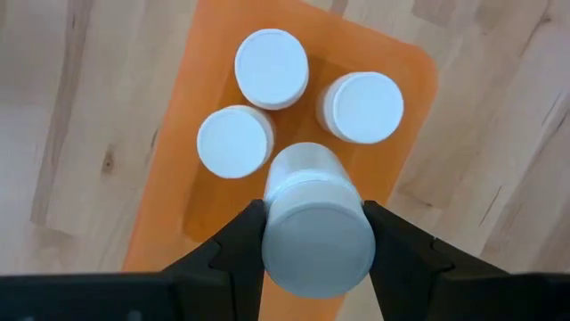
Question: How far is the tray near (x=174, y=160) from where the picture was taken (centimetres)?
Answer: 23

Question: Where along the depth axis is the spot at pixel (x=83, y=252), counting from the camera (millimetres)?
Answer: 242

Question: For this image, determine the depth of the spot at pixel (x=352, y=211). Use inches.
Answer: 3

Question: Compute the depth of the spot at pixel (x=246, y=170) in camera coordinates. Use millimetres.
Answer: 161

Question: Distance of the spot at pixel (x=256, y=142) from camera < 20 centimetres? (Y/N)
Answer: Y.

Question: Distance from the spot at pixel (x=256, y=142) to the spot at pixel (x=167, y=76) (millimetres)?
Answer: 110

